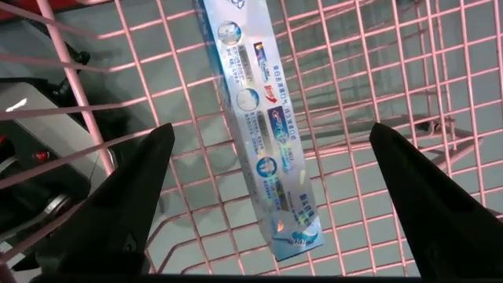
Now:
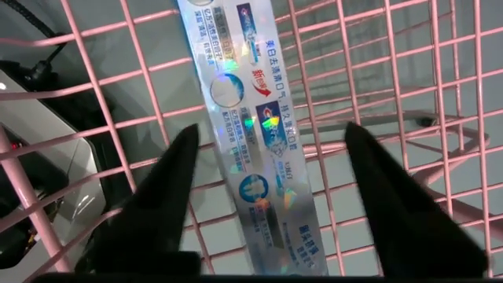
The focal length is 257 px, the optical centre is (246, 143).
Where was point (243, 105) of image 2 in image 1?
[258, 109]
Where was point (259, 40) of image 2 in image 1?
[268, 65]
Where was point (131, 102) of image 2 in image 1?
[147, 115]
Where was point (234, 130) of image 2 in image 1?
[253, 126]
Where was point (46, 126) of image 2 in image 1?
[76, 138]
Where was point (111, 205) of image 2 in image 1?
hidden
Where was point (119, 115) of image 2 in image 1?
[134, 125]
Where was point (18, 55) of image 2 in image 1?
[43, 73]
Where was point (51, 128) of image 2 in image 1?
[80, 139]
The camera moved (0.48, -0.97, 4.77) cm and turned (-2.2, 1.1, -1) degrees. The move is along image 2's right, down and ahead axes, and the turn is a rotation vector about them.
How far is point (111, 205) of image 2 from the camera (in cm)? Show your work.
In image 1: hidden, so can't triangulate
Estimated depth ≈ 60.8 cm
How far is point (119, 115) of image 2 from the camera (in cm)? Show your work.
In image 1: (134, 125)
Lens distortion: small
Without the rotation = (134, 125) rotated by (2.2, -1.1, 1) degrees = (128, 113)
Shift in x = 128 - 119 = 9 px, too small to triangulate
Estimated depth ≈ 77.7 cm
